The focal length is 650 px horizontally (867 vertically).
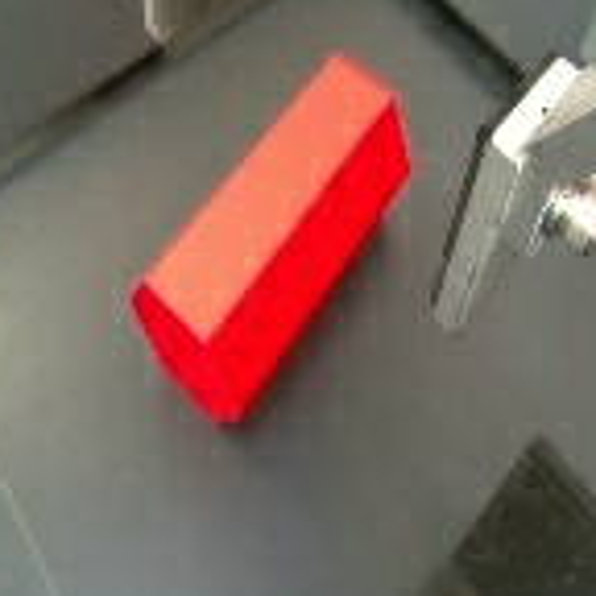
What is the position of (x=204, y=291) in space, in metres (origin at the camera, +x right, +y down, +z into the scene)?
(-0.029, -0.002, 0.198)

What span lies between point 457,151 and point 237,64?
0.10 metres

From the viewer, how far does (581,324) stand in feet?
0.83

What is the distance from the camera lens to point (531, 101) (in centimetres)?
10.8

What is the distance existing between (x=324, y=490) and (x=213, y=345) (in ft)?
0.19

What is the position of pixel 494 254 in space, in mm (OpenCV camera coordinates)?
(36, -6, 119)

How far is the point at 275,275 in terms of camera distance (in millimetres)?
207

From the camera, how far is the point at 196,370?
20.9 centimetres

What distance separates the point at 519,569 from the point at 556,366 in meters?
0.07

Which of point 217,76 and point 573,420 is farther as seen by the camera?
point 217,76

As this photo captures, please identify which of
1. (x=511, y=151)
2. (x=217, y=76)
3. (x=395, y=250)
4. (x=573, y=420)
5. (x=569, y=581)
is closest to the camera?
(x=511, y=151)

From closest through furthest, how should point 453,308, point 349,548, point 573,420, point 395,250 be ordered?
point 453,308 → point 349,548 → point 573,420 → point 395,250

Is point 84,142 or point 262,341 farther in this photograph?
point 84,142

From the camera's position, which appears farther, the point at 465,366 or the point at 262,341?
the point at 465,366

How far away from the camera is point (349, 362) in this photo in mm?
241

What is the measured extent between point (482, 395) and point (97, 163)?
0.563 ft

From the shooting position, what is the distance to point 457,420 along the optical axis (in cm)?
23.4

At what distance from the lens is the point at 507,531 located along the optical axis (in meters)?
0.20

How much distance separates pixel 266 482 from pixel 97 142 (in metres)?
0.14

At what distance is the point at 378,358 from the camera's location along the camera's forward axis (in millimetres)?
242

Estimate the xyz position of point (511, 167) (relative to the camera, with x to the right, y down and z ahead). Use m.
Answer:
(0.034, -0.016, 0.105)

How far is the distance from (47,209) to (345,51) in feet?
0.48

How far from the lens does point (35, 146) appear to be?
0.27 metres
